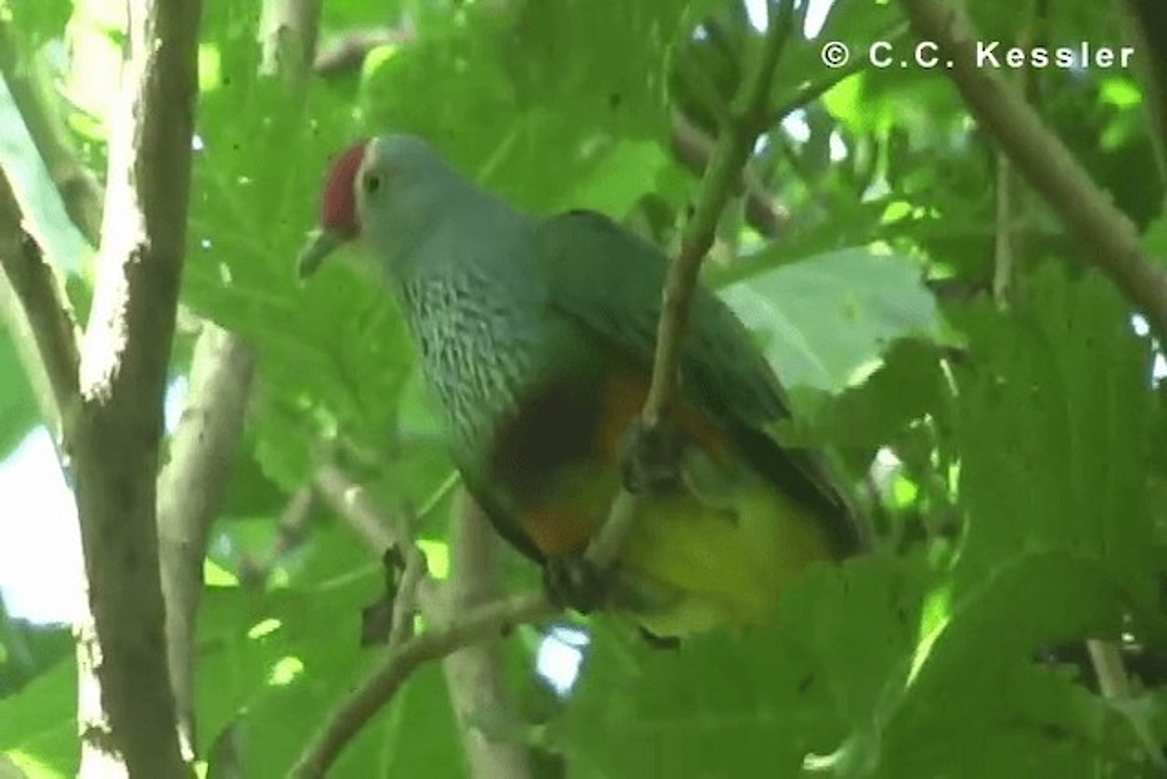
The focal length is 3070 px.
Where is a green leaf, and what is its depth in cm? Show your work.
Pixel: (836, 314)
Edge pixels: (748, 325), (934, 301)
Apparent size = sqrt((934 - 748)^2 + (325 - 301)^2) = 188 px
Real size: about 6.0 cm
Distance from the camera = focal length * real size / apparent size = 3070 * 6.0 / 188 = 98.0 cm
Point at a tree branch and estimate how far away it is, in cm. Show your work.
Pixel: (199, 498)
Edge pixels: (185, 754), (217, 327)
Apparent size = sqrt((217 - 185)^2 + (754 - 327)^2) = 428 px
Real size: about 13.9 cm
Distance from the camera = focal length * real size / apparent size = 3070 * 13.9 / 428 = 99.7 cm
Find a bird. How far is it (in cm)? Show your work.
Pixel: (582, 391)
Edge pixels: (341, 155), (790, 582)
Apparent size = sqrt((790 - 341)^2 + (582 - 155)^2) = 620 px
Real size: about 20.6 cm
Distance from the camera = focal length * real size / apparent size = 3070 * 20.6 / 620 = 102.0 cm
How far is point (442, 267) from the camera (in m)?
1.106
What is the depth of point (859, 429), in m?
0.799
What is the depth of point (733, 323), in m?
1.000
